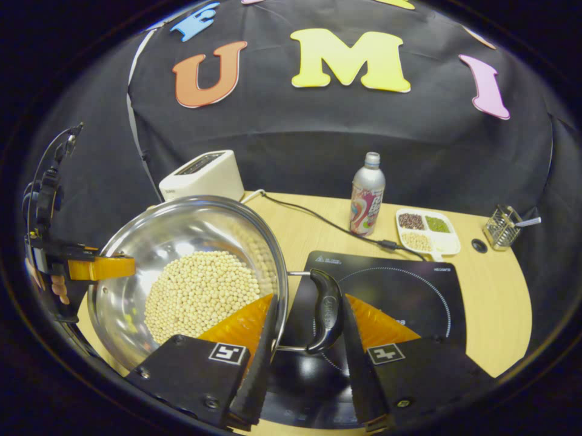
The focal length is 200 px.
The range from the camera to the bottle located at (367,194) is 14.0 inches.
The range from the camera to the pot located at (171,241) is 8.7 inches.
The range from the camera to the black induction cooktop located at (402,291) is 9.4 inches.
The range from the camera to pixel (473,241) is 13.1 inches.
The range from the camera to pixel (428,295) is 8.7 inches.
The range from the camera to pixel (398,92) is 15.5 inches.
In terms of distance to the camera, between pixel (324,321) and pixel (400,218) the larger belongs to pixel (400,218).
